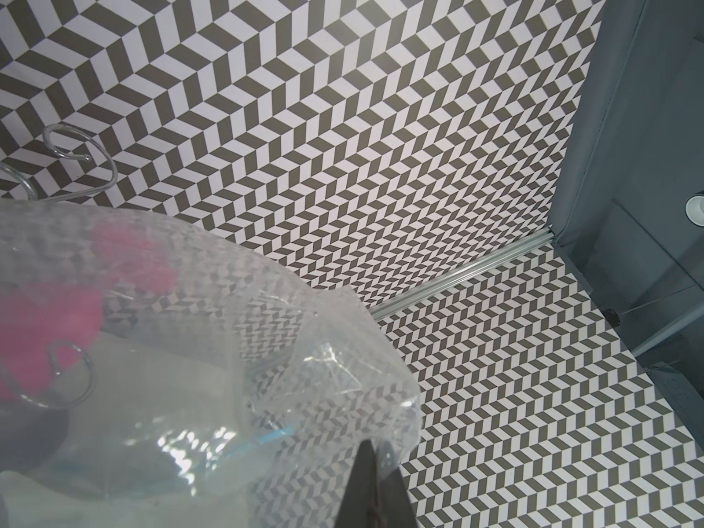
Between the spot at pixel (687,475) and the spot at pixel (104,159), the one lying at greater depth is the spot at pixel (687,475).
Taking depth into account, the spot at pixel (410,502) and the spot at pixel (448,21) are 43.3 centimeters apart.
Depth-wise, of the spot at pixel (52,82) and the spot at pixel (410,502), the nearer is the spot at pixel (410,502).
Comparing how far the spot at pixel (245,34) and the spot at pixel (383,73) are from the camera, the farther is the spot at pixel (383,73).
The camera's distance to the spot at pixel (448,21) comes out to 34.9 centimeters.
